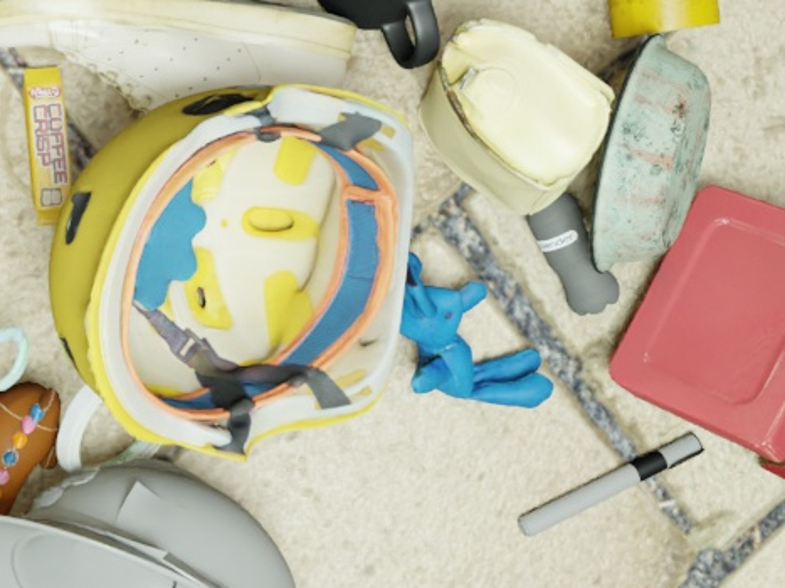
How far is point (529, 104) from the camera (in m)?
0.921
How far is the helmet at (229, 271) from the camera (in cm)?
87.6
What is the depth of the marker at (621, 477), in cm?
106.3
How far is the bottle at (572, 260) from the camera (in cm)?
103.3
